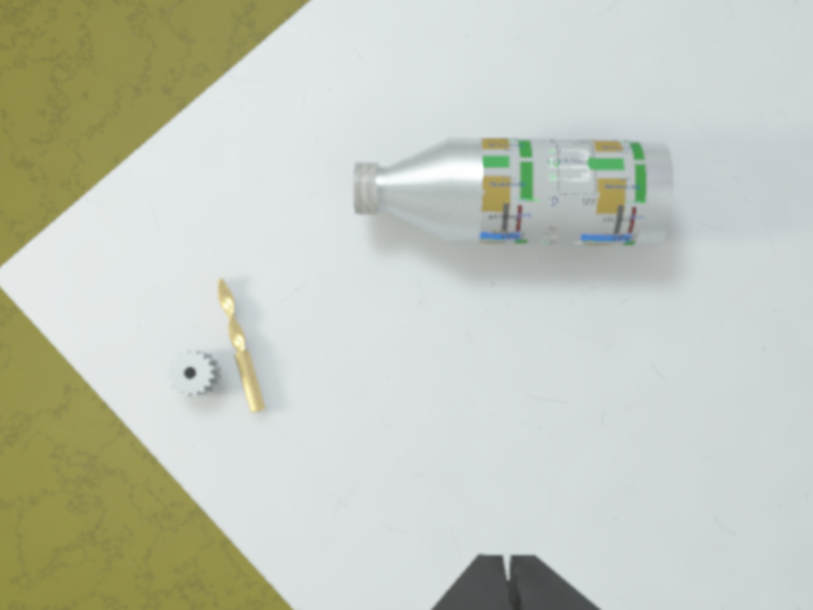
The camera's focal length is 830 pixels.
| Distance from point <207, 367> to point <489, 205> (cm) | 18.5 |
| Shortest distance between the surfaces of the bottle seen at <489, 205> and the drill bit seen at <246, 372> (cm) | 8.9 |
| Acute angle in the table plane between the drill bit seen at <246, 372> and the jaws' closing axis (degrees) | 72 |
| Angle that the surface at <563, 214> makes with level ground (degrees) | 37 |
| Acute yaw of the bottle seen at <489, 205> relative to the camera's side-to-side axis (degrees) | 1 |
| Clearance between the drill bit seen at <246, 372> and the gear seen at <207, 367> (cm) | 1.0 |
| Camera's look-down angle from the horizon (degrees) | 84 |
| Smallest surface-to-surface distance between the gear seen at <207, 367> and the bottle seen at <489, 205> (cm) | 11.8 |
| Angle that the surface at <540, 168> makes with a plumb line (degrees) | 79 |
